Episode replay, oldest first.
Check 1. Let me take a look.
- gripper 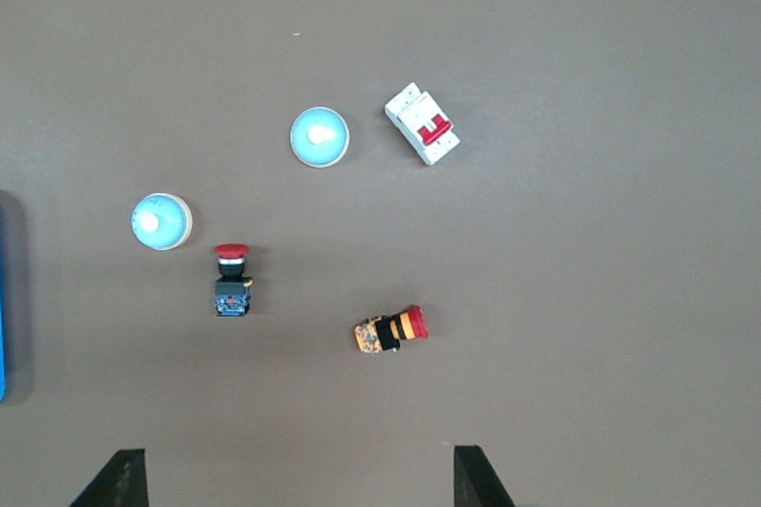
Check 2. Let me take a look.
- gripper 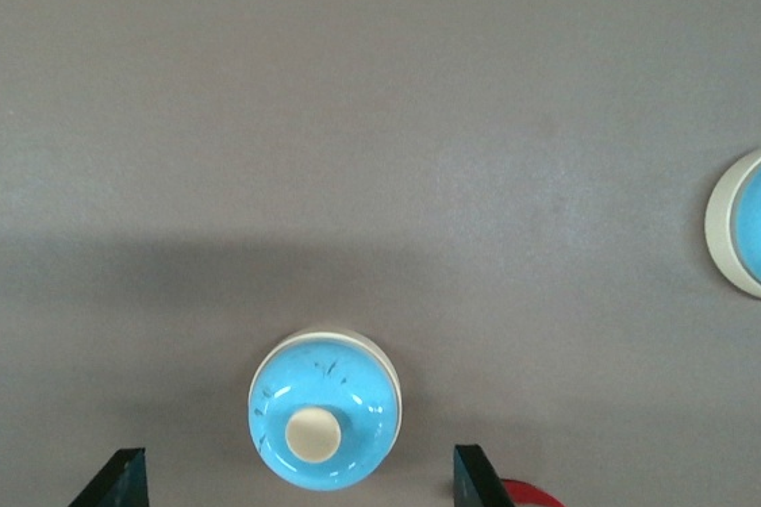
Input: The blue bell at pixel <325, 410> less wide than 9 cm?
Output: Yes.
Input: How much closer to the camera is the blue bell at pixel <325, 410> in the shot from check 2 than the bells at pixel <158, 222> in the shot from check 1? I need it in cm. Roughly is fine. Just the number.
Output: 37
